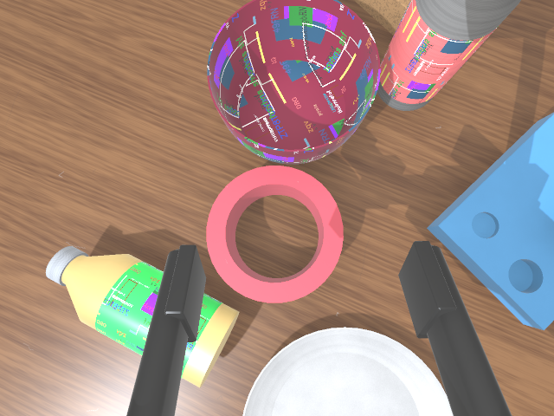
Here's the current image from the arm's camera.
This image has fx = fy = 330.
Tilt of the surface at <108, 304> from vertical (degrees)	89
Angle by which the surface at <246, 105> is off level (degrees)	0
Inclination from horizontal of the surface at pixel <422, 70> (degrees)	90
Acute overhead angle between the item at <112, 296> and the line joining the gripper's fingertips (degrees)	27
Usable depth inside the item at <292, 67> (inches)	3
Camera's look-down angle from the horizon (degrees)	82
